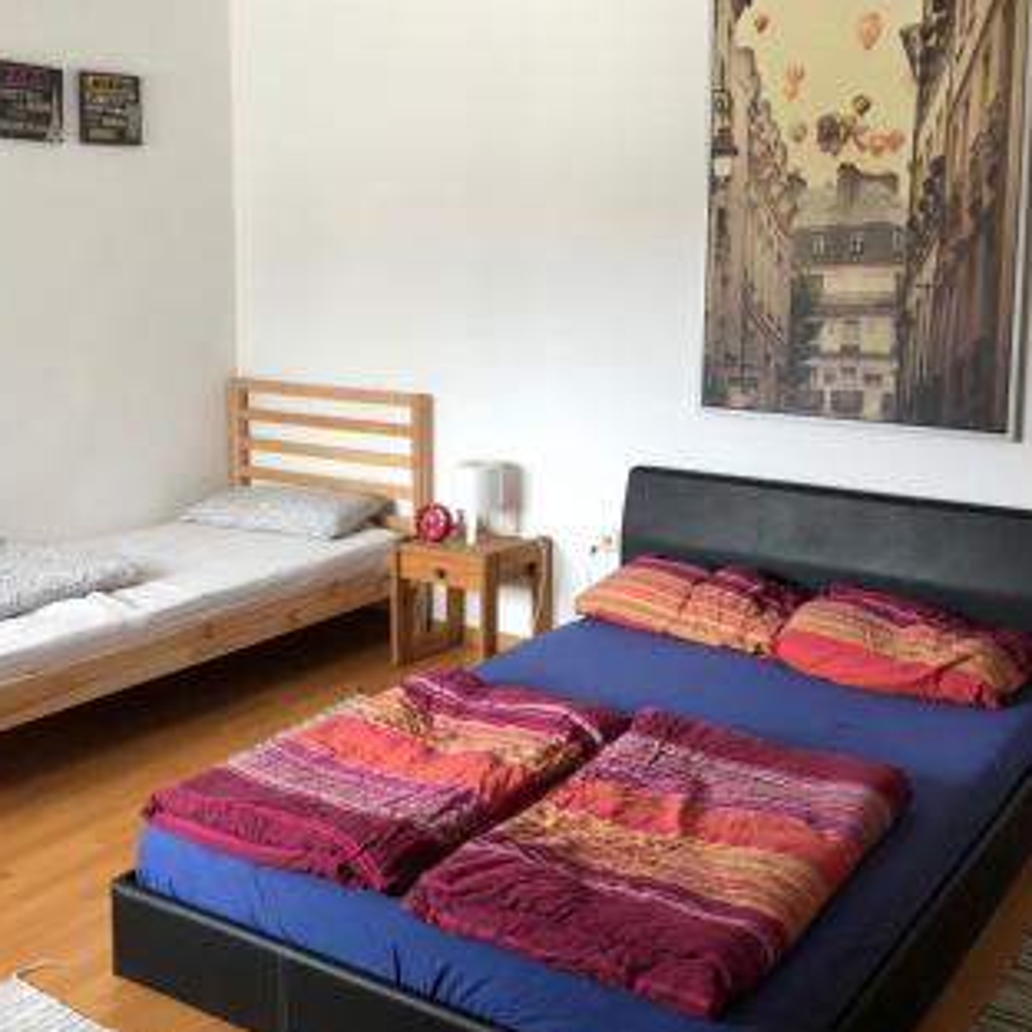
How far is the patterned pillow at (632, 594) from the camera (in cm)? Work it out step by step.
Endpoints: (578, 596), (682, 617)
Actual span ≈ 30.6 cm
Apparent span = sqrt((682 - 578)^2 + (617 - 596)^2) = 106 px
Focal length ≈ 1330 px
Distance = focal length * actual span / apparent span = 1330 * 30.6 / 106 = 383.9 cm
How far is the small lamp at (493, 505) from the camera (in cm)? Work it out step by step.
Endpoints: (475, 459), (475, 541)
Actual span ≈ 27.6 cm
Apparent span = 541 - 459 = 82 px
Distance = focal length * actual span / apparent span = 1330 * 27.6 / 82 = 447.7 cm
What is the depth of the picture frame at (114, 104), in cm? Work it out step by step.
Endpoints: (110, 71), (110, 147)
Actual span ≈ 26.4 cm
Apparent span = 147 - 71 = 76 px
Distance = focal length * actual span / apparent span = 1330 * 26.4 / 76 = 462.0 cm
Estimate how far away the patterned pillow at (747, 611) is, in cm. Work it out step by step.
Endpoints: (688, 592), (784, 624)
Actual span ≈ 28.4 cm
Apparent span = sqrt((784 - 688)^2 + (624 - 592)^2) = 101 px
Distance = focal length * actual span / apparent span = 1330 * 28.4 / 101 = 374.0 cm
